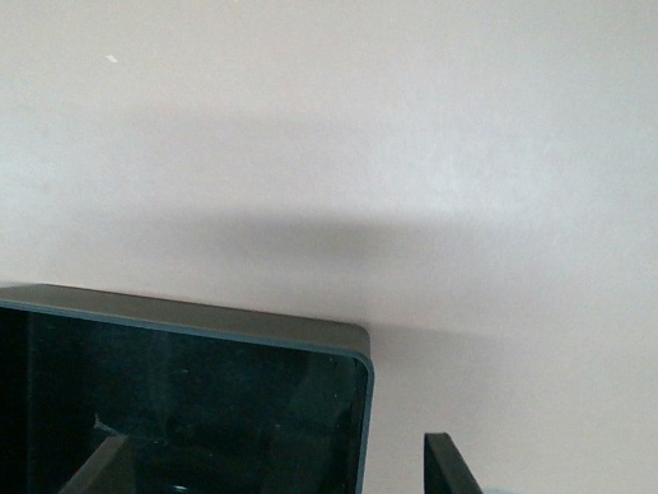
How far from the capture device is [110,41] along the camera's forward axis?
404mm

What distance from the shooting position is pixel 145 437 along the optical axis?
0.421m

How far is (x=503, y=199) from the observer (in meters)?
0.364

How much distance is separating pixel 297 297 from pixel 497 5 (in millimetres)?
259

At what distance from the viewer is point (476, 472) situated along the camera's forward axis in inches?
14.93

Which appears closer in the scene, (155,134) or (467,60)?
(467,60)

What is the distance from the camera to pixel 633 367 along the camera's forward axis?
357mm

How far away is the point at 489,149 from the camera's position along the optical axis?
363 millimetres

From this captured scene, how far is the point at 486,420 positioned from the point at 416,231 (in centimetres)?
15.5

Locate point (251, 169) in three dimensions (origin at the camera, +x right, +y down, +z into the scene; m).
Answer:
(-0.062, -0.061, 0.392)

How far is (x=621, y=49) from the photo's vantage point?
347mm

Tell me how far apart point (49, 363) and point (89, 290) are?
8.2 centimetres

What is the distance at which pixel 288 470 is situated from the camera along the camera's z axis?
1.318 ft

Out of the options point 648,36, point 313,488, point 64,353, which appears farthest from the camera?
point 64,353

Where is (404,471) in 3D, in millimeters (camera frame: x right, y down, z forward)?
(60, 179, 388)

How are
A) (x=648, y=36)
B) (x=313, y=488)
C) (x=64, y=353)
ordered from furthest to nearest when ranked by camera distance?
(x=64, y=353) > (x=313, y=488) > (x=648, y=36)

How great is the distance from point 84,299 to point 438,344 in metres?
0.270

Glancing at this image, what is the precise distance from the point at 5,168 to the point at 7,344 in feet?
0.508

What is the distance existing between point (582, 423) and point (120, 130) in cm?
43.0

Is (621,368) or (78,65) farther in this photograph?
(78,65)

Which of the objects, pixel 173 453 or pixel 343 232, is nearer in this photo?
pixel 343 232

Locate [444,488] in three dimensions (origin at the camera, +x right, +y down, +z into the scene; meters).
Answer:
(0.029, 0.060, 0.122)

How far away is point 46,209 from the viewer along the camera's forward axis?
42.3 cm
